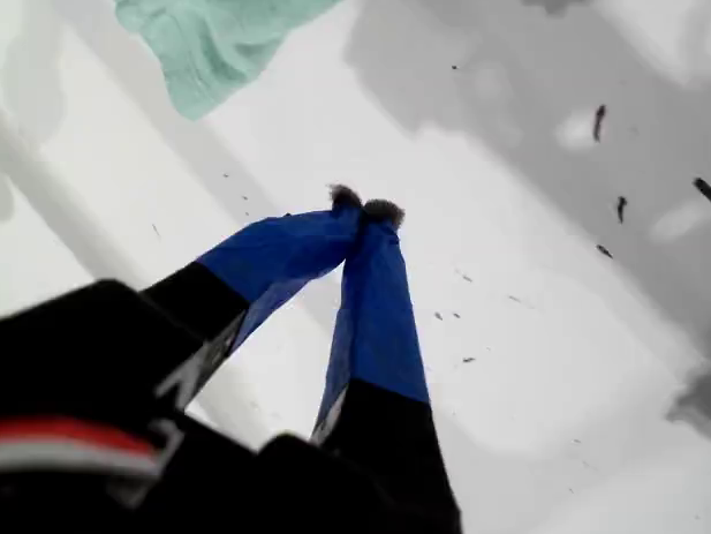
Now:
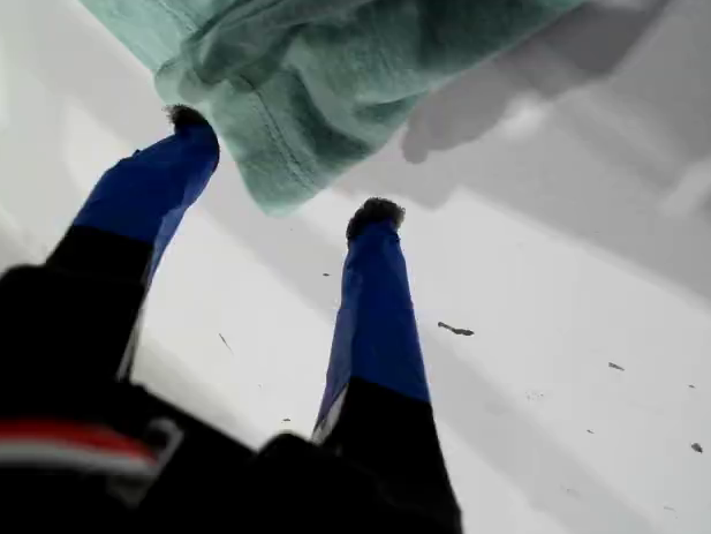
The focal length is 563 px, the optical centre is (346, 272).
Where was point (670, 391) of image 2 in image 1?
[455, 280]
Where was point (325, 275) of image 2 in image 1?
[247, 181]
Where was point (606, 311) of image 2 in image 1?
[420, 217]
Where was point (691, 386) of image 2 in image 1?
[467, 276]
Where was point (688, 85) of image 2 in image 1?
[459, 58]
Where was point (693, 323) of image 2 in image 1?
[467, 227]
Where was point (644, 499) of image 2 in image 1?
[443, 372]
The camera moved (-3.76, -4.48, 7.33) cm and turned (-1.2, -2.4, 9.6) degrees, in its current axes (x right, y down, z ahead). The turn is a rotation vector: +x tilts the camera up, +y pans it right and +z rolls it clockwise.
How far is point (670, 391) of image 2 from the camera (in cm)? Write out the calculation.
In image 1: (455, 280)
Lens distortion: small
Corrected for the turn = (455, 280) rotated by (1.2, 2.4, -9.6) degrees = (478, 248)
Disparity in x = 478 - 670 = -192 px
Pixels from centre = 478 - 346 = 132 px
Depth = (focal length × move right - pixels from centre × move ahead) / disparity = (563 × (-3.76) - 132 × 7.33) / (-192) = (-2116.88 - 967.56) / (-192) = -3084.44 / (-192) = 16.1 cm
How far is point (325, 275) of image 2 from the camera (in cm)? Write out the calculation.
In image 1: (247, 181)
Lens distortion: small
Corrected for the turn = (247, 181) rotated by (1.2, 2.4, -9.6) degrees = (256, 185)
Disparity in y = 185 - 275 = -90 px
Pixels from centre = 185 - 272 = -87 px
Depth = (focal length × move down - pixels from centre × move ahead) / disparity = (563 × (-4.48) - (-87) × 7.33) / (-90) = (-2522.24 - (-637.71)) / (-90) = -1884.53 / (-90) = 20.9 cm
